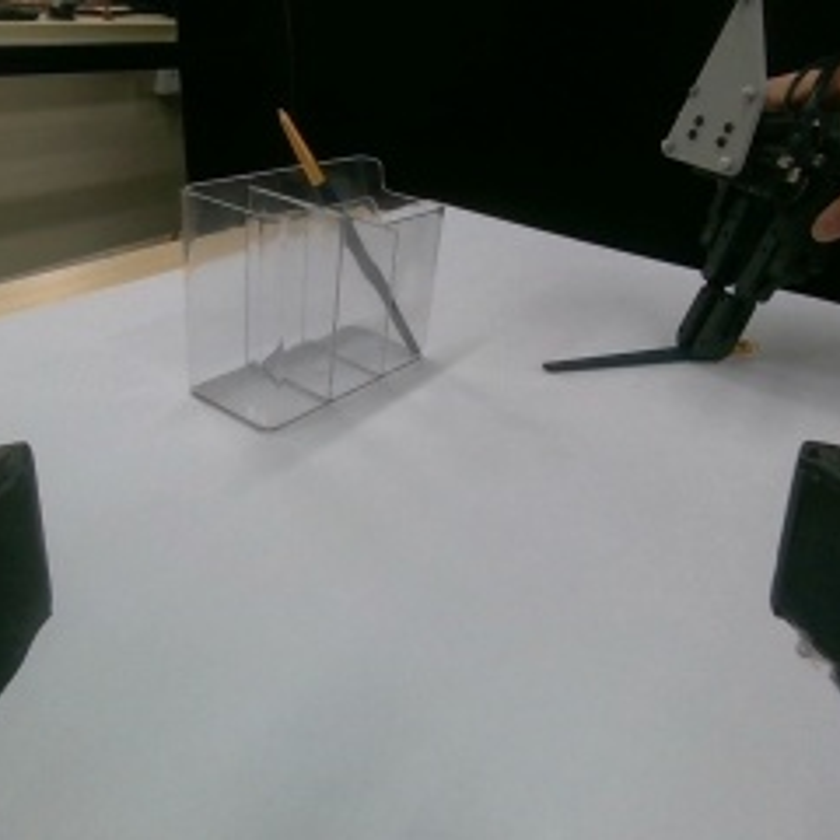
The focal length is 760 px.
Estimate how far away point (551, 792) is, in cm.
20.1
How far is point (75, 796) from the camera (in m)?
0.19
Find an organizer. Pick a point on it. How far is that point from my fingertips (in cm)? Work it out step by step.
Where the fingertips would meet: pixel (397, 471), depth ≈ 11.4 cm
Organizer: pixel (309, 257), depth ≈ 32.0 cm
Forward = object depth − fingertip depth = 32.0 − 11.4 = 20.6 cm
Right of the fingertips ≈ -2.0 cm
Down from the fingertips ≈ -7.6 cm
Total distance = √(forward² + right² + down²) = √(20.6² + (-2.0)² + (-7.6)²) = 22.0 cm
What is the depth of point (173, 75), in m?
1.79
